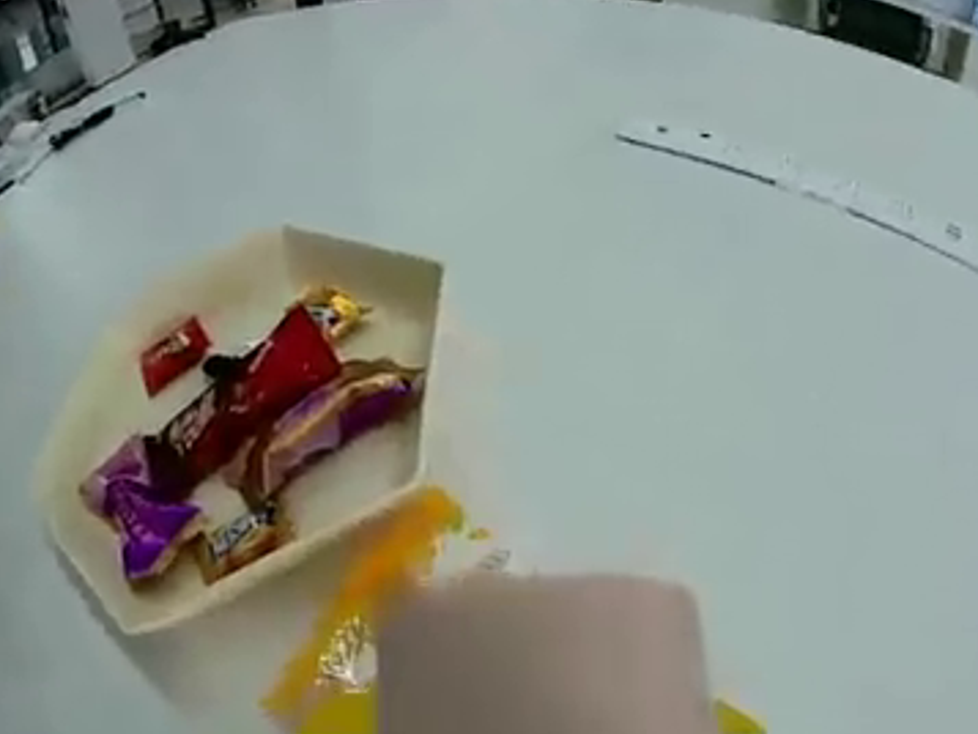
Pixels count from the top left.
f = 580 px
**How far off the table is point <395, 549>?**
Point <395, 549> is 1.8 centimetres above the table.

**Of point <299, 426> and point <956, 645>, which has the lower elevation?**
The one that's lower is point <956, 645>.

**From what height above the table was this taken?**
The camera is 18.2 centimetres above the table.

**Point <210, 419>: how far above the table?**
Relative to the table, the height of point <210, 419> is 2.5 centimetres.

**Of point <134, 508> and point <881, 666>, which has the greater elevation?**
The one that's higher is point <134, 508>.

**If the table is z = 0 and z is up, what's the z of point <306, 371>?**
Relative to the table, the height of point <306, 371> is 2.9 centimetres.

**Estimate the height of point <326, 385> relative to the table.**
Relative to the table, the height of point <326, 385> is 2.5 centimetres.

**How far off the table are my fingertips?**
The tool tip's height over the table is 4.6 centimetres.

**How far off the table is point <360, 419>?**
Point <360, 419> is 1.6 centimetres above the table.

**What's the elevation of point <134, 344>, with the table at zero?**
Measured up from the table, point <134, 344> is at 1.8 centimetres.

